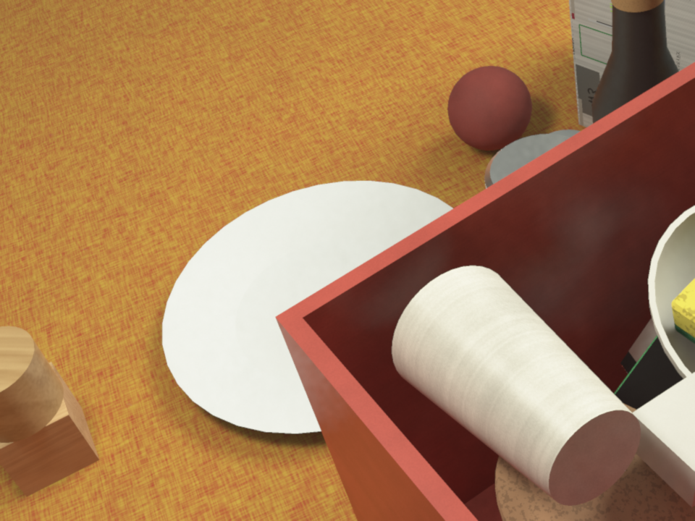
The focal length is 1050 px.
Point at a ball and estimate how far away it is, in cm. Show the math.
Position in the image: (489, 108)
Endpoints: (460, 137), (519, 78)
Apparent size = sqrt((519 - 460)^2 + (137 - 78)^2) = 83 px
Actual size: about 6.6 cm
Distance from the camera = focal length * actual size / apparent size = 1050 * 6.6 / 83 = 83.5 cm
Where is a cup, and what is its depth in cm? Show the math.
Position in the image: (515, 384)
Endpoints: (418, 293), (610, 486)
Apparent size = sqrt((610 - 418)^2 + (486 - 293)^2) = 272 px
Actual size: about 11.6 cm
Distance from the camera = focal length * actual size / apparent size = 1050 * 11.6 / 272 = 44.8 cm
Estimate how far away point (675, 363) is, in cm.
47.6
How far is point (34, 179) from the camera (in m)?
0.978
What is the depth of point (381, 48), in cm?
100.3
